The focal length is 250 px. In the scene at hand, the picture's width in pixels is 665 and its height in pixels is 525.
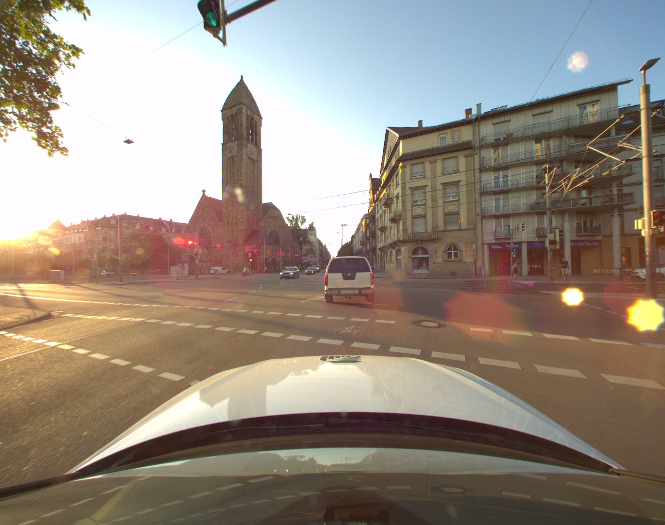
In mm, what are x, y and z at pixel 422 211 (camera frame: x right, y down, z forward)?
(11064, -6366, 32333)

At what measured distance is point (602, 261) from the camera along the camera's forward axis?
28010mm

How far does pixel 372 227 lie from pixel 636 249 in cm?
4372

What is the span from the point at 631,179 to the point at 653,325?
34462 millimetres

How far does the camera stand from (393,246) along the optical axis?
38.4 m

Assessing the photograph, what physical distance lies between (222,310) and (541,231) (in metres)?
32.6

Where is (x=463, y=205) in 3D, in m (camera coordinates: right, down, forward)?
(15.31, -6.61, 30.25)

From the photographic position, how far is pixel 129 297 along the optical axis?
14470mm

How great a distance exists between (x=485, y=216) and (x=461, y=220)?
2.54 metres

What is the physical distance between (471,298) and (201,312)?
34.2ft

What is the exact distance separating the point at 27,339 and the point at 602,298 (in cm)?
1812

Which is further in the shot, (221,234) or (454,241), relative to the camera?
(221,234)

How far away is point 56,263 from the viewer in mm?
74638

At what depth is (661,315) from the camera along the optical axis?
6695 mm

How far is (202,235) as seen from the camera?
218 feet

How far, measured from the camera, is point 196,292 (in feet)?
53.5

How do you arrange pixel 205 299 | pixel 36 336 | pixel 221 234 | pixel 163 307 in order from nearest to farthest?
pixel 36 336 → pixel 163 307 → pixel 205 299 → pixel 221 234

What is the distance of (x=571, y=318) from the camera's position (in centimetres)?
661

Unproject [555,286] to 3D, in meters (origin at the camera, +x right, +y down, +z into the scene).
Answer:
(13.01, 1.49, 14.83)

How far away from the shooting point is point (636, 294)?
1028cm

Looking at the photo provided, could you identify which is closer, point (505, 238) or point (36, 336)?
point (36, 336)

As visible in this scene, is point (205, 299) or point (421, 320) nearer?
point (421, 320)

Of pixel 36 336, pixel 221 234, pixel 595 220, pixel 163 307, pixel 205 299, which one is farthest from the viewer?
pixel 221 234
